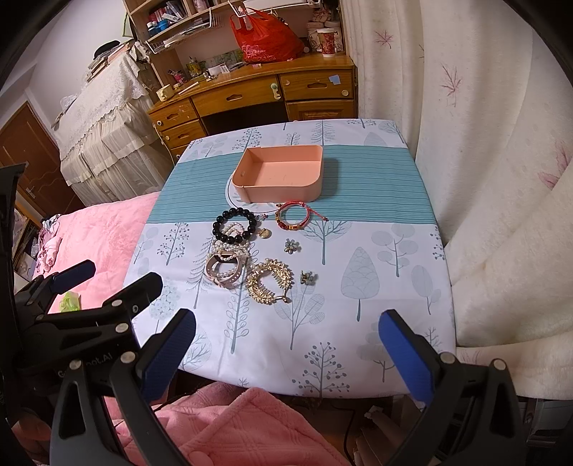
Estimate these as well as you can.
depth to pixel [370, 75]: 48.2 cm
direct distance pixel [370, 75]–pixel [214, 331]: 77.5 cm
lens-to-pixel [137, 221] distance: 70.4 cm
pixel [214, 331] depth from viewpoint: 32.2 cm
